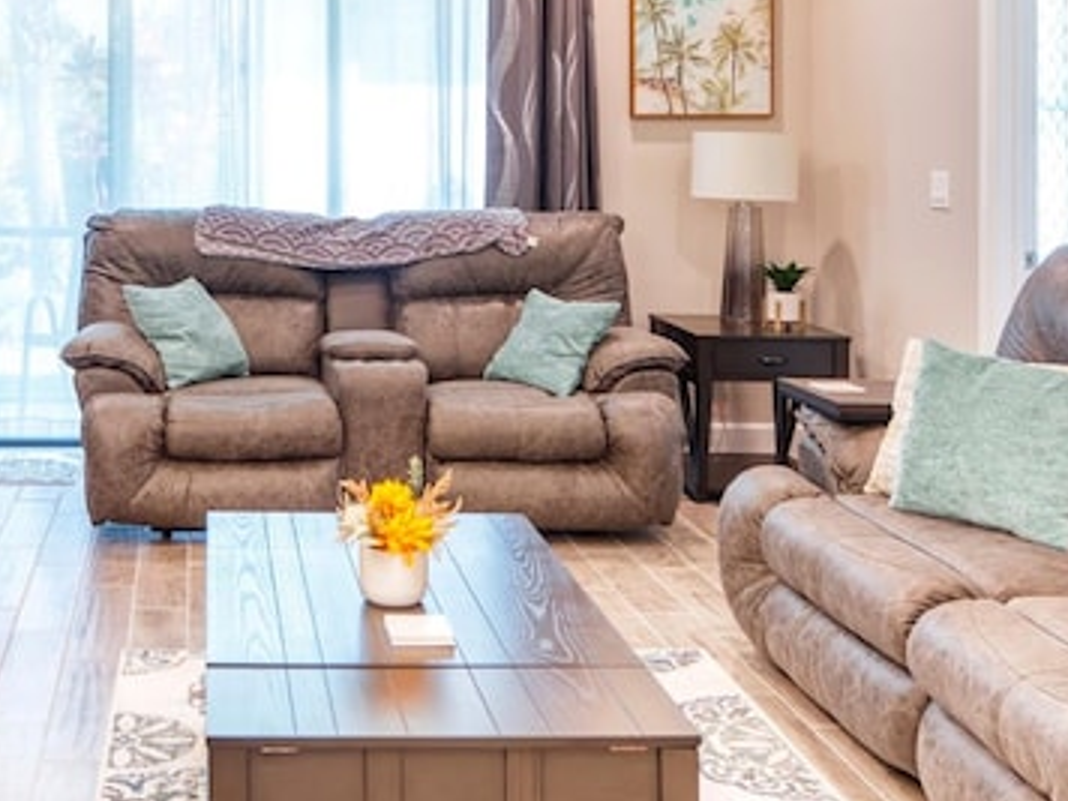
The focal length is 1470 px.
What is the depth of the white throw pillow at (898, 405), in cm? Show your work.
Edge pixels: (914, 337), (877, 495)
Real size ≈ 39.2 cm
Apparent size = √((914 - 877)² + (495 - 337)²) = 162 px
Depth = focal length × real size / apparent size = 1470 × 39.2 / 162 = 355.7 cm
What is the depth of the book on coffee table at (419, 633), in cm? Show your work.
Edge pixels: (385, 631), (453, 632)
Real size ≈ 12.4 cm
Apparent size = √((453 - 385)² + (632 - 631)²) = 68 px
Depth = focal length × real size / apparent size = 1470 × 12.4 / 68 = 268.1 cm
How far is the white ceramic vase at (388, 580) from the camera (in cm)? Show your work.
Edge pixels: (357, 575), (429, 575)
Real size ≈ 13.7 cm
Apparent size = 429 - 357 = 72 px
Depth = focal length × real size / apparent size = 1470 × 13.7 / 72 = 279.7 cm
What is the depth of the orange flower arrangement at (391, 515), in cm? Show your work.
Edge pixels: (337, 509), (460, 509)
Real size ≈ 23.1 cm
Apparent size = 460 - 337 = 123 px
Depth = focal length × real size / apparent size = 1470 × 23.1 / 123 = 276.1 cm
